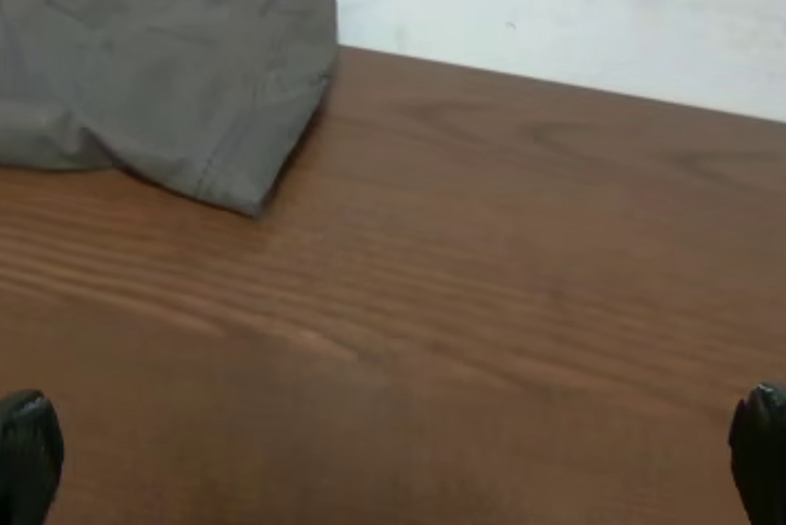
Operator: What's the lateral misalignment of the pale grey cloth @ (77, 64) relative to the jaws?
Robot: 20.9 cm left
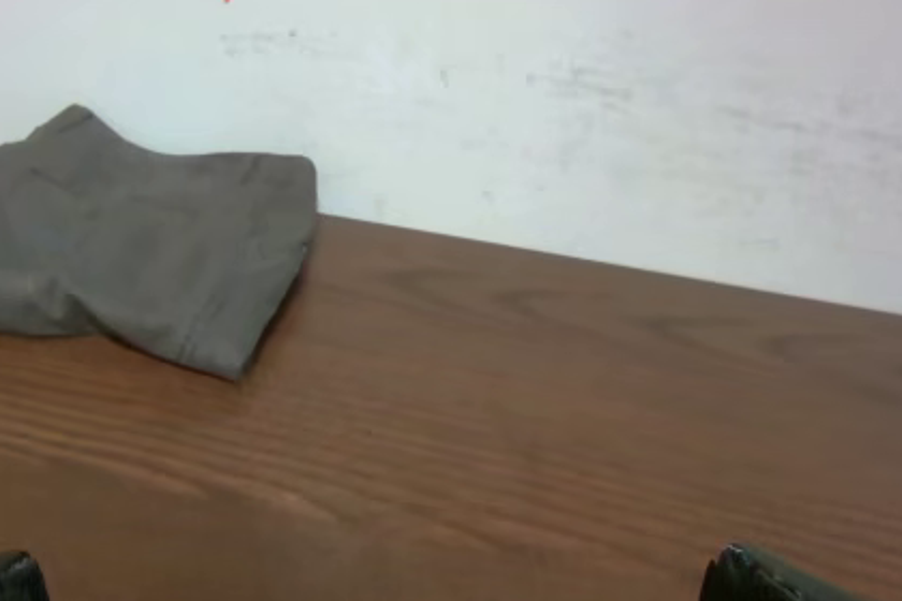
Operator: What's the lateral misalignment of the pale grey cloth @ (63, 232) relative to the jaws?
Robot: 20.9 cm left
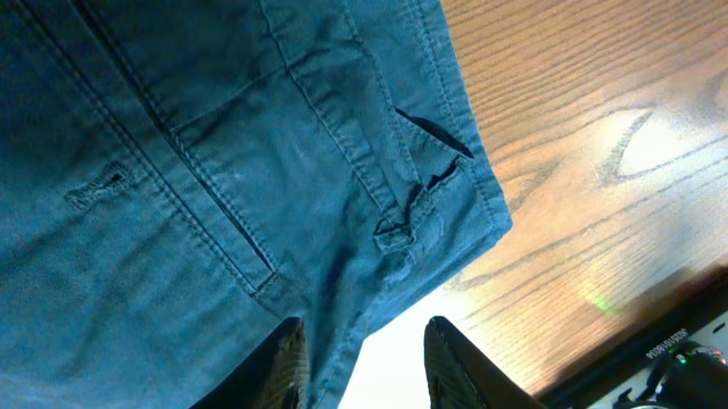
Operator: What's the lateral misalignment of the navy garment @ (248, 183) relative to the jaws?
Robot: 5.7 cm left
